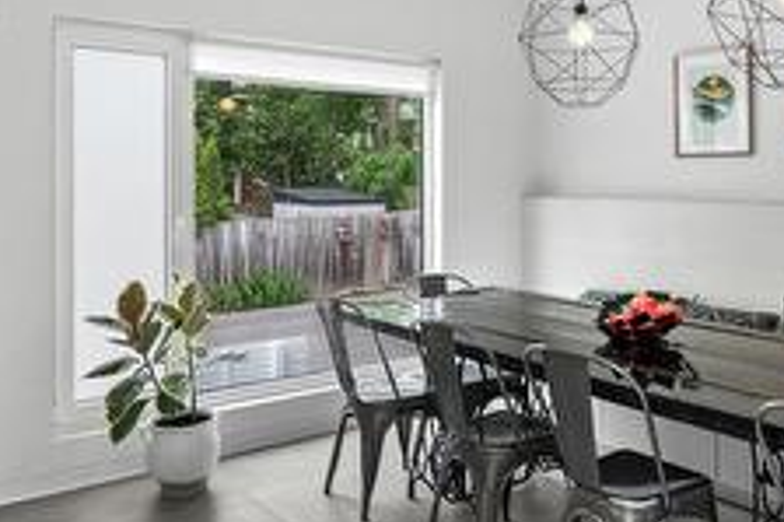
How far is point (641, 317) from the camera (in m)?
2.828
